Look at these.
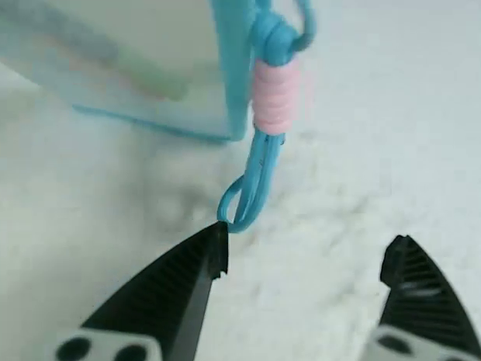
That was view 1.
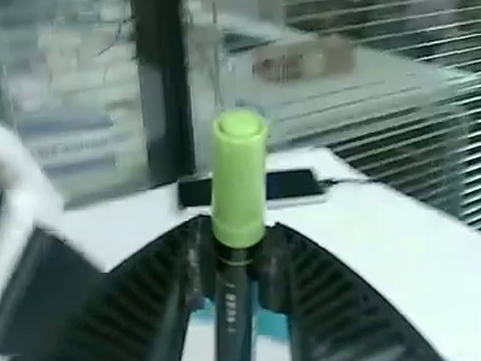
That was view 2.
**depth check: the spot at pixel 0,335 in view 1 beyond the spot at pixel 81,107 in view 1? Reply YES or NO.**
NO

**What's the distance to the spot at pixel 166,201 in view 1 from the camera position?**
23.0 centimeters

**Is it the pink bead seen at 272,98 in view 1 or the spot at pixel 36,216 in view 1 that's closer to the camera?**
the pink bead seen at 272,98 in view 1

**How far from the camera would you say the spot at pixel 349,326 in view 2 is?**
9.7 centimeters

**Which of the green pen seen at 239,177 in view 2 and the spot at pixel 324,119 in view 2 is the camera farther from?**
the spot at pixel 324,119 in view 2

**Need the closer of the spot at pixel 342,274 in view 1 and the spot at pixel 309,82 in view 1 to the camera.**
the spot at pixel 342,274 in view 1

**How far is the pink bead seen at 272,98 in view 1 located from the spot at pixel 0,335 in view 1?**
19.2 centimeters

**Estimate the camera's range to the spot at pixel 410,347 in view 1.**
7.3 centimeters

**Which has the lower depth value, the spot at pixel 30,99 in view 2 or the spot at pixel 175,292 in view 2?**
the spot at pixel 175,292 in view 2

